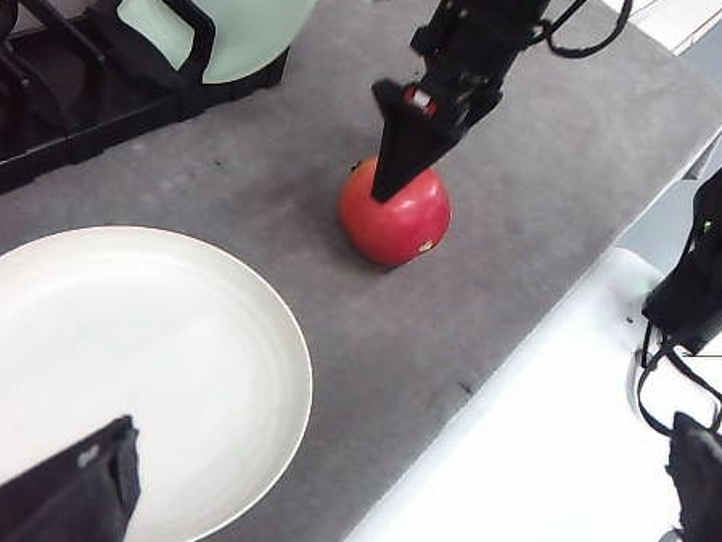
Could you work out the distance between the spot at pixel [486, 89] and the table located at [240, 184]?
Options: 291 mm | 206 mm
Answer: 206 mm
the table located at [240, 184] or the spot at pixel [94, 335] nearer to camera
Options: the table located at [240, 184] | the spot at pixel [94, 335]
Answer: the spot at pixel [94, 335]
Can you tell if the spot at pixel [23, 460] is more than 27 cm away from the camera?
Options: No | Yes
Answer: Yes
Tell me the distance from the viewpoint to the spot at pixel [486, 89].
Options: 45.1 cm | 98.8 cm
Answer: 45.1 cm
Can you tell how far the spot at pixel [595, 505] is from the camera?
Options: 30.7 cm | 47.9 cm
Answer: 47.9 cm
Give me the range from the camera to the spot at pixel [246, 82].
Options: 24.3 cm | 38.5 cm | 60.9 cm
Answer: 60.9 cm
